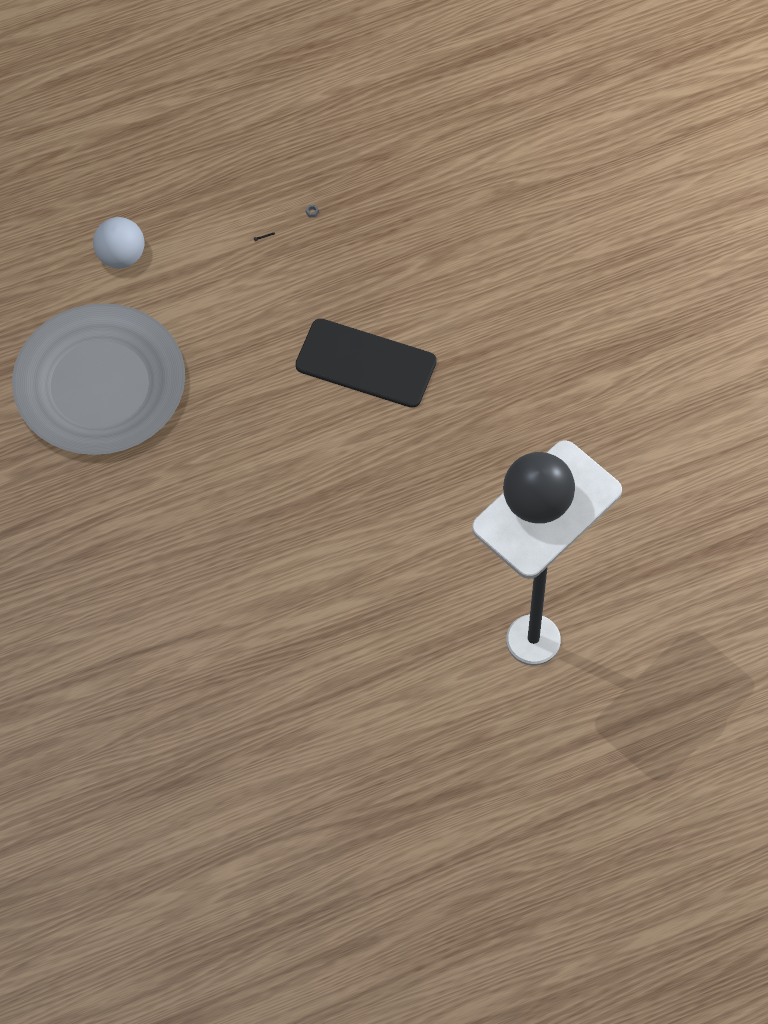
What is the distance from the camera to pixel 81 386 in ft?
9.767

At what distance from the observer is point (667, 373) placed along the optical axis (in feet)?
9.790

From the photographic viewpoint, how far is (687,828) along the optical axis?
2.750m

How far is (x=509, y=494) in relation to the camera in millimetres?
2518

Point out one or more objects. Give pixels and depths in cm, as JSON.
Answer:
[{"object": "phone", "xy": [366, 362], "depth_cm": 298.3}, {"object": "plate", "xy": [98, 379], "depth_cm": 298.1}]

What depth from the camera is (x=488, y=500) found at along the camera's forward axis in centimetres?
291.6

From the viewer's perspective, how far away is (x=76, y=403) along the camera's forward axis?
2968 mm

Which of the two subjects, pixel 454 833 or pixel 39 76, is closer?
pixel 454 833

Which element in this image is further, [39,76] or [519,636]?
[39,76]

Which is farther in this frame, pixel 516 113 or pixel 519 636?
pixel 516 113

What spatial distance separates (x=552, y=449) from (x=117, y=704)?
0.553 m

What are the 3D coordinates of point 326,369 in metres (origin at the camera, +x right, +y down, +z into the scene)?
(-0.063, -0.155, 2.980)

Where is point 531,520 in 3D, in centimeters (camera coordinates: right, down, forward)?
(13.6, 0.8, 252.3)

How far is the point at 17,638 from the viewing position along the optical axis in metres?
2.848

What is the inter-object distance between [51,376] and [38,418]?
5.9 cm

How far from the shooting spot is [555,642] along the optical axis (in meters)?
2.833

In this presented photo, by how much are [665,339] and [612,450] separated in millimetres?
151

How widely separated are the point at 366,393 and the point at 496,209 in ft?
0.915
